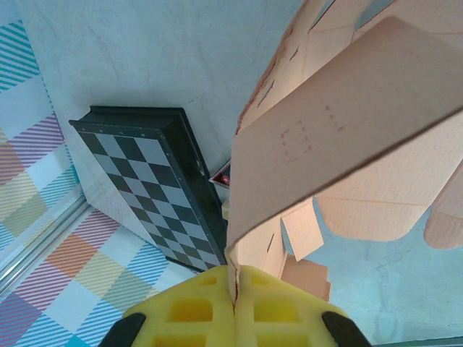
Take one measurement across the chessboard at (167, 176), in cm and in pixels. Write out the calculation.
Actual size ≈ 27.1 cm
Endpoints: (120, 108), (223, 255)
Size in pixels = √((223 - 120)² + (255 - 108)²) = 179 px
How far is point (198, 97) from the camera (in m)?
0.31
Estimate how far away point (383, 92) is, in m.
0.06
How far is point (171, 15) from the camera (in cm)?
25.5
